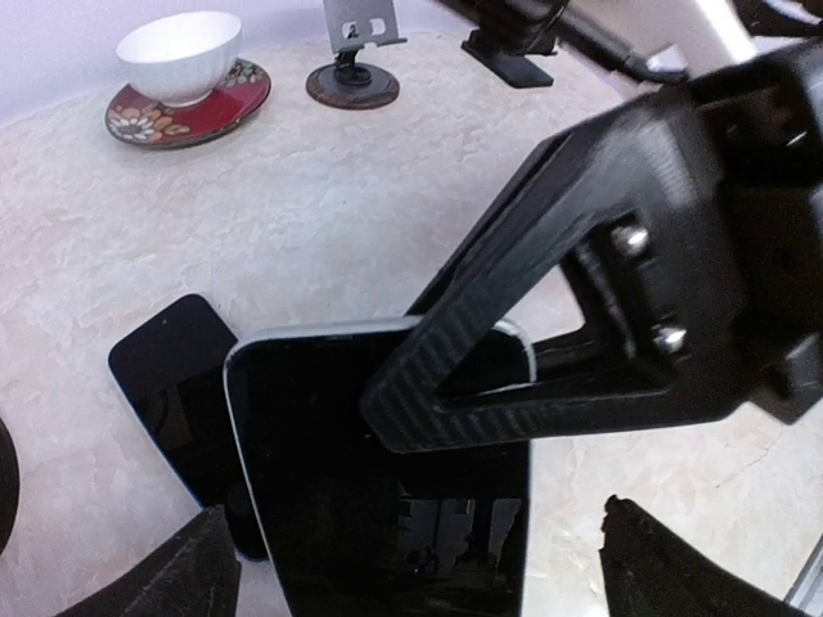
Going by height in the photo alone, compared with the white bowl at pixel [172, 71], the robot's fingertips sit lower.
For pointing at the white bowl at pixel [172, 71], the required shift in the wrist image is up.
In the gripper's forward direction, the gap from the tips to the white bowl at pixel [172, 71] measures 29 centimeters.
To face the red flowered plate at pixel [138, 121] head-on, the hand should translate 25 centimeters left and 9 centimeters up.
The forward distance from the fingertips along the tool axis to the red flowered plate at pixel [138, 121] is 32 centimeters.
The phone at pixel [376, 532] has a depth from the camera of 11 centimeters.
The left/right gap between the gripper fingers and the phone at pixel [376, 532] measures 1 centimeter left.
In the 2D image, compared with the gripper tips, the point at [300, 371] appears higher.
